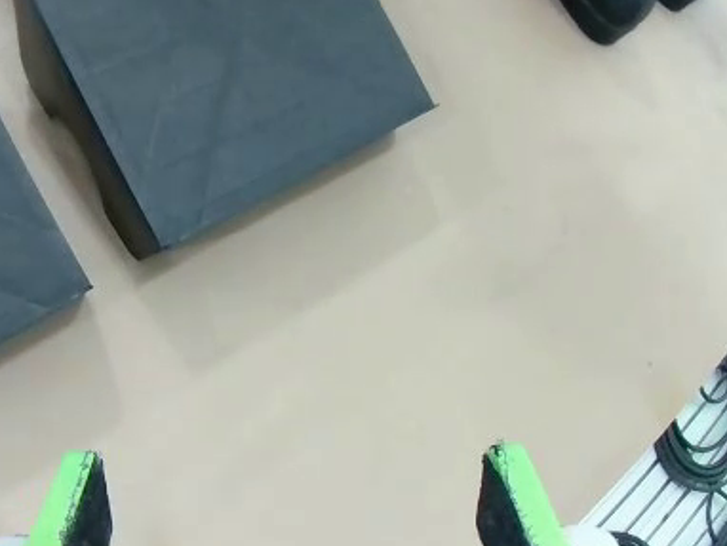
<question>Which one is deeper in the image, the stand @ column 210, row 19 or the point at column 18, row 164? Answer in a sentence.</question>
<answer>Comparing the point at column 18, row 164 with the stand @ column 210, row 19, the object at greater depth is the stand @ column 210, row 19.</answer>
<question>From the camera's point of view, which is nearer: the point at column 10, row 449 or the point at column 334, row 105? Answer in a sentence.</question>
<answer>For the point at column 10, row 449 versus the point at column 334, row 105, closer to the camera is the point at column 10, row 449.</answer>
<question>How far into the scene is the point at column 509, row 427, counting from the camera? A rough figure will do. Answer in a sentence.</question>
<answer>The distance between the camera and the point at column 509, row 427 comes out to 48 cm.</answer>
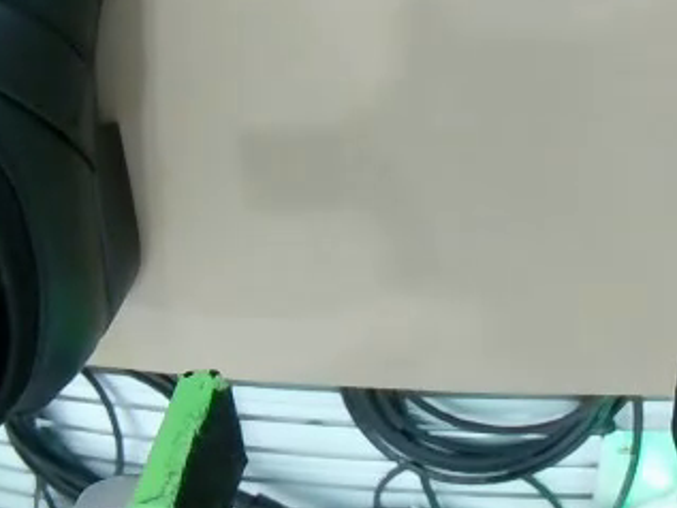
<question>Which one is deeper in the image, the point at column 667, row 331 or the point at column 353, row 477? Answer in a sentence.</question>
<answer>Comparing the point at column 353, row 477 with the point at column 667, row 331, the object at greater depth is the point at column 353, row 477.</answer>
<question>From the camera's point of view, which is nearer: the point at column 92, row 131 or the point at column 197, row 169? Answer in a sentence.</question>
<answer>For the point at column 92, row 131 versus the point at column 197, row 169, closer to the camera is the point at column 92, row 131.</answer>
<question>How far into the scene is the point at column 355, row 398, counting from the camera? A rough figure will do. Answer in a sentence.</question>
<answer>The distance between the camera and the point at column 355, row 398 comes out to 48 cm.</answer>
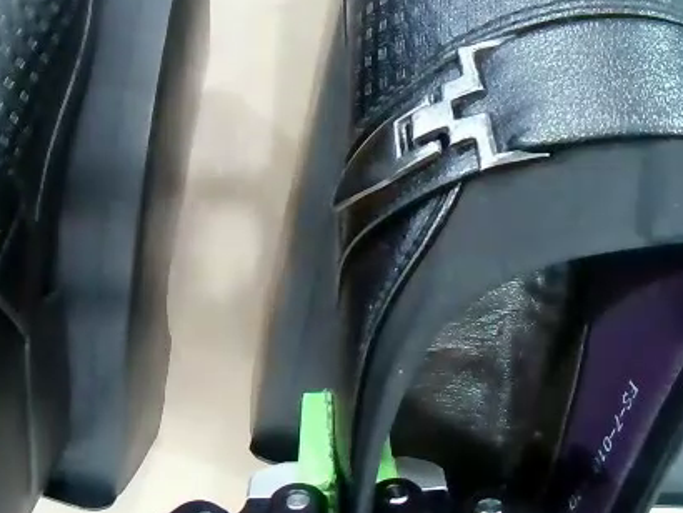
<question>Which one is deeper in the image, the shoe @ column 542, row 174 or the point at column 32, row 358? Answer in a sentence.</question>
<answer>Comparing the point at column 32, row 358 with the shoe @ column 542, row 174, the object at greater depth is the point at column 32, row 358.</answer>
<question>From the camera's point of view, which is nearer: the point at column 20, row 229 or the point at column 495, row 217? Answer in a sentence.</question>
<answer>For the point at column 20, row 229 versus the point at column 495, row 217, closer to the camera is the point at column 495, row 217.</answer>
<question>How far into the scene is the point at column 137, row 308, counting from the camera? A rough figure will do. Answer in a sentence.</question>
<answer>The distance between the camera and the point at column 137, row 308 comes out to 19 cm.</answer>
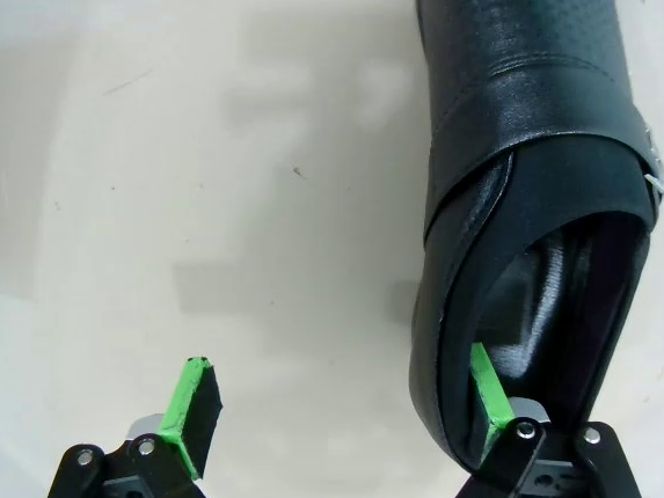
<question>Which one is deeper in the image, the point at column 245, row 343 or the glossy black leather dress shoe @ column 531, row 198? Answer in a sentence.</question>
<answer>Comparing the glossy black leather dress shoe @ column 531, row 198 with the point at column 245, row 343, the object at greater depth is the point at column 245, row 343.</answer>
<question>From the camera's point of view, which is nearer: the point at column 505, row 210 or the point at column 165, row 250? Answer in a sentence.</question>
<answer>For the point at column 505, row 210 versus the point at column 165, row 250, closer to the camera is the point at column 505, row 210.</answer>
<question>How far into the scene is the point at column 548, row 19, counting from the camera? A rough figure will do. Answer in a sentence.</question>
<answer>The distance between the camera and the point at column 548, row 19 comes out to 9 cm.</answer>
